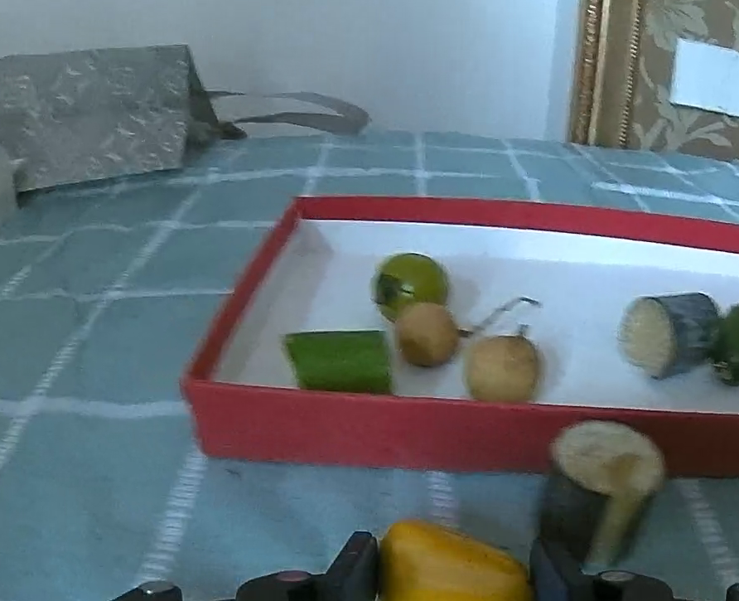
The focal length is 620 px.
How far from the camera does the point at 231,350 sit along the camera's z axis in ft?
0.82

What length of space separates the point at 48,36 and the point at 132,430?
2.593ft

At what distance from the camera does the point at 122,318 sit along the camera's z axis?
1.031 ft

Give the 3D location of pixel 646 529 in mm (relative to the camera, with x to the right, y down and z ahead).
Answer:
(91, 74, 179)

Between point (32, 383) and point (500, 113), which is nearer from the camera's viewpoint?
point (32, 383)

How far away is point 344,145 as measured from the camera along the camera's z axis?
61.6 cm

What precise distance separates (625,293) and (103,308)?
0.29 m

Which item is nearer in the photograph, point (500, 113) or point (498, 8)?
point (498, 8)

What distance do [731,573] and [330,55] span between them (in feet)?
2.55

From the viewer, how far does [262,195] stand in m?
0.48

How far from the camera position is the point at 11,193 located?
0.49 meters

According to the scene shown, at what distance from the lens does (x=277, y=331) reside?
0.29 m

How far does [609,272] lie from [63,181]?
0.47m

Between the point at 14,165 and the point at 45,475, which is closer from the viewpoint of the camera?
the point at 45,475

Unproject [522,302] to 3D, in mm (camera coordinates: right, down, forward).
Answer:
(78, 0, 311)

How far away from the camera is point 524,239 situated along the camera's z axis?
35.5 centimetres

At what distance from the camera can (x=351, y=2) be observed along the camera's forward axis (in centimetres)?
75.8
